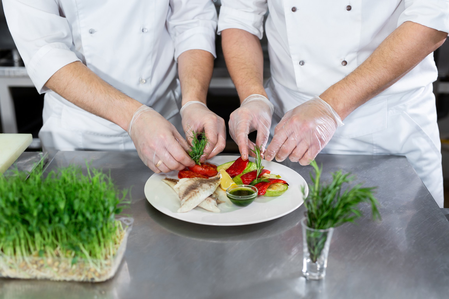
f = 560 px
From where the camera is, is the green herb sprig in glass located at (x=333, y=206) the more distant one compared to point (x=110, y=96)? (Y/N) N
What's the z-distance of the white plate located at (x=229, y=209) from the camera in cm? Just the number. 104
Need the closer of the transparent plastic glove located at (x=303, y=132) and the drinking glass located at (x=315, y=250) to the camera. drinking glass
Kindly provide the distance between the white plate located at (x=229, y=209) and the drinking glass located at (x=315, y=250). Answer in cm. Just the number. 23
Between point (x=87, y=201) and point (x=178, y=207), what's closest to the camera? point (x=87, y=201)
